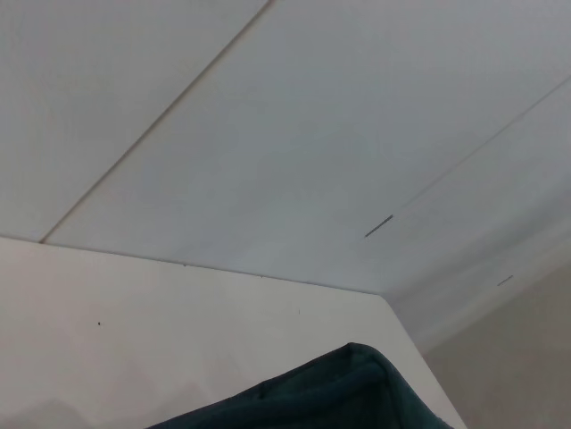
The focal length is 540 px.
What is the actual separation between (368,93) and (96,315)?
267 mm

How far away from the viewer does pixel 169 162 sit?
15.45 inches

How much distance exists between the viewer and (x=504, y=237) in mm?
945

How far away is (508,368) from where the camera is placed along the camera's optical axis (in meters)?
1.48

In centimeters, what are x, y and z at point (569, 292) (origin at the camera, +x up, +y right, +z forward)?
(-19.6, 75.3, 142.7)

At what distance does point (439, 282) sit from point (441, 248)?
0.19 metres

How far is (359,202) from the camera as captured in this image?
585 mm

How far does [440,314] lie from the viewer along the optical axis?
1248mm

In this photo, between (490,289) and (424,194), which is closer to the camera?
(424,194)

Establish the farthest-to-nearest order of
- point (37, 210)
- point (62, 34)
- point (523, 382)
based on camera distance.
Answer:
1. point (523, 382)
2. point (37, 210)
3. point (62, 34)

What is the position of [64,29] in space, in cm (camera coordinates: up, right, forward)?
(9.4, -10.8, 27.6)

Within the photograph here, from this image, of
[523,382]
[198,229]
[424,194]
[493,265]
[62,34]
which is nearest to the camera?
[62,34]

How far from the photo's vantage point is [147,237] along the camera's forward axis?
1.517 feet

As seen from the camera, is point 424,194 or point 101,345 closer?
point 101,345

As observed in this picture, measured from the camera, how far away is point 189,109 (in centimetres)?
35.8

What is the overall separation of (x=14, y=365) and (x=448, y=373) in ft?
4.67

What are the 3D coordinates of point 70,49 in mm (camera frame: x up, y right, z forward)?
(87, -109, 286)

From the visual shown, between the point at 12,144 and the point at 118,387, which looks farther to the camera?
the point at 118,387

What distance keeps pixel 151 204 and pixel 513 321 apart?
4.332 feet

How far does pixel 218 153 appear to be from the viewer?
1.338 ft

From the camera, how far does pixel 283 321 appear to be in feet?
2.02

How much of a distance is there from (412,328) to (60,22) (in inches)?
43.94

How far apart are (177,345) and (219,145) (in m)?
0.17
